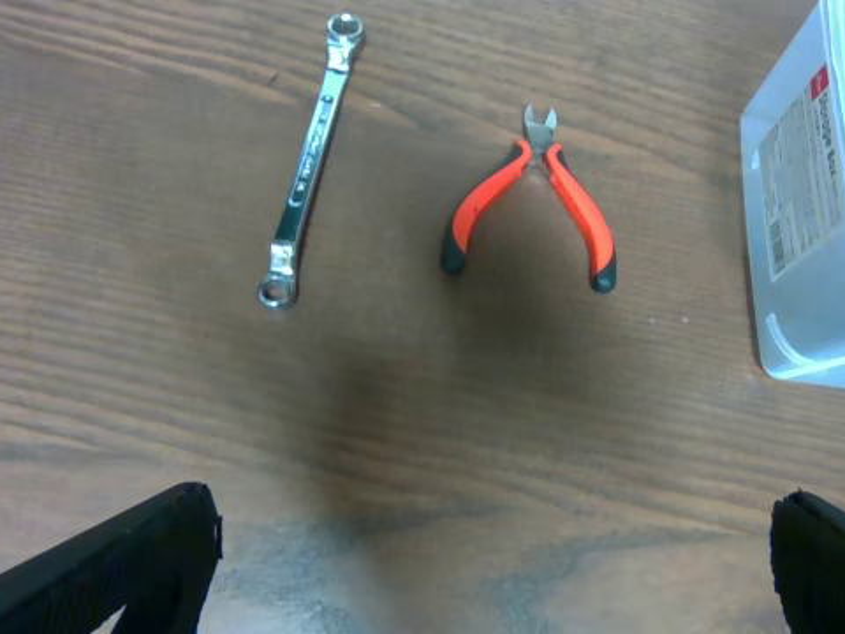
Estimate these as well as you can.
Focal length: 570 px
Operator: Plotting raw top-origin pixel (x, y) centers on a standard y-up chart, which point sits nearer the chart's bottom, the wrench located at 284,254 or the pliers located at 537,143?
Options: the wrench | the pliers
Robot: the pliers
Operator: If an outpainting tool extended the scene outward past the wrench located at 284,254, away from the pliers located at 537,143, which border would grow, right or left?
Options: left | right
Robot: left
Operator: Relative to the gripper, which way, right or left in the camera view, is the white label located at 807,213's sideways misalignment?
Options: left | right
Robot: right
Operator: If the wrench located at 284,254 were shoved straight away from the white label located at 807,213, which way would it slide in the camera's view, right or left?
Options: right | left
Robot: left
